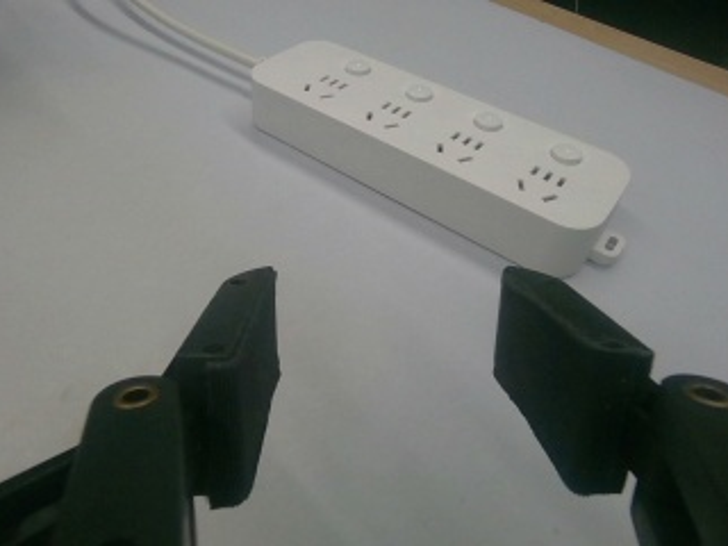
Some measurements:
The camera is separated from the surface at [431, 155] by 23.1 cm.
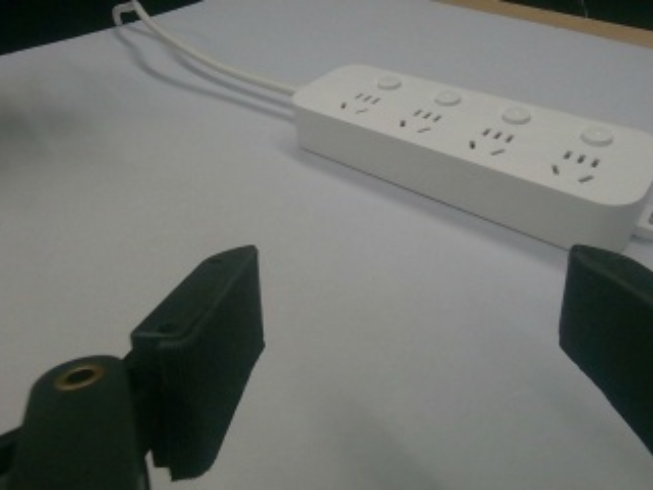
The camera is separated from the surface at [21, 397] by 17.8 cm.
